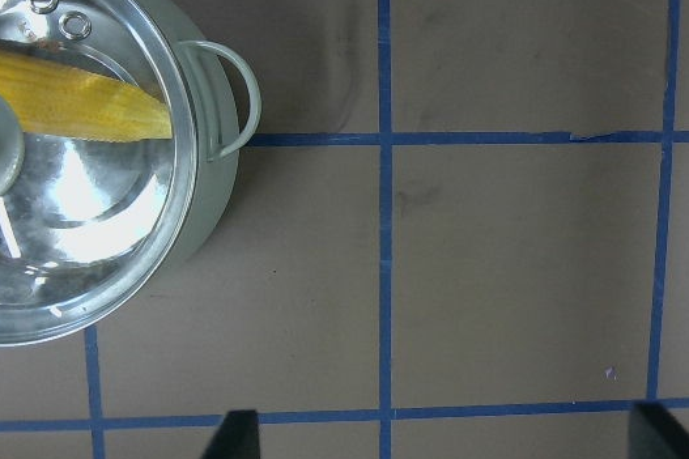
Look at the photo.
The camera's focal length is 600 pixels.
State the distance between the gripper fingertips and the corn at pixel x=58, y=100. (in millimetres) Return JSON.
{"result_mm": 338}
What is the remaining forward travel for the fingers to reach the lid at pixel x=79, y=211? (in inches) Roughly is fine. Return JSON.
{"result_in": 10}
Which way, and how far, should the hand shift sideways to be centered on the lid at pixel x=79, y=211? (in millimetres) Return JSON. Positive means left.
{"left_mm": 233}
